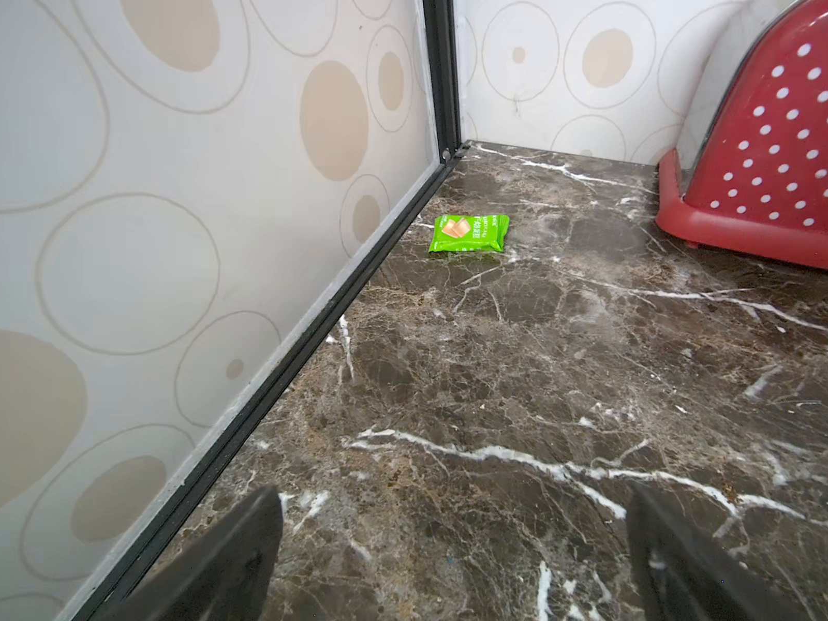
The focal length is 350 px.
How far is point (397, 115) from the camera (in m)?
0.454
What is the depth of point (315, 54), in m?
0.319
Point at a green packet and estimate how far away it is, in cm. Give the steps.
Position in the image: (462, 234)
Endpoints: (434, 233), (505, 233)
Size in pixels = 505 − 434 = 71 px
Actual size ≈ 7.7 cm
Distance = focal length × actual size / size in pixels = 350 × 7.7 / 71 = 38.0 cm
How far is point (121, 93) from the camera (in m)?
0.203
